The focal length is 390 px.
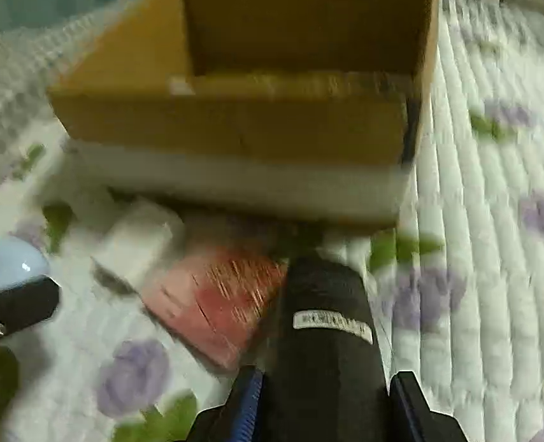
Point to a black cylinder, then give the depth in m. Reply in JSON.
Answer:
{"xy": [329, 422], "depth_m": 0.086}

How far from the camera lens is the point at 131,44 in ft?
0.896

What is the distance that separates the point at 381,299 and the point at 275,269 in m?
0.060

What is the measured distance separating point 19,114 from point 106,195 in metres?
0.195

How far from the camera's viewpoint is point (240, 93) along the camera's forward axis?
170mm

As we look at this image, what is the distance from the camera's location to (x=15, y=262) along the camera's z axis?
0.143 m

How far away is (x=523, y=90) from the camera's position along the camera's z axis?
0.956ft

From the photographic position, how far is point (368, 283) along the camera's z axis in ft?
0.676

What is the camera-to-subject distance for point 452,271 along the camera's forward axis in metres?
0.190

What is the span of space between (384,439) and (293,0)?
326 mm

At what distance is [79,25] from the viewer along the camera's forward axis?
0.543m

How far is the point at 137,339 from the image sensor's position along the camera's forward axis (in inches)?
7.87

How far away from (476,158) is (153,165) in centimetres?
20.9

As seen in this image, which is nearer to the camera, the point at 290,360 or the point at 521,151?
the point at 290,360

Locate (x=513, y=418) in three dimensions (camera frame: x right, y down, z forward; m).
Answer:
(0.104, 0.084, 0.131)

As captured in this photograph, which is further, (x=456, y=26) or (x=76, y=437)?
(x=456, y=26)

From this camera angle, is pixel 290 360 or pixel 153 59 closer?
pixel 290 360

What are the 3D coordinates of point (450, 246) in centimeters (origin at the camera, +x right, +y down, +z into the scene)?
(9.8, 1.3, 20.2)
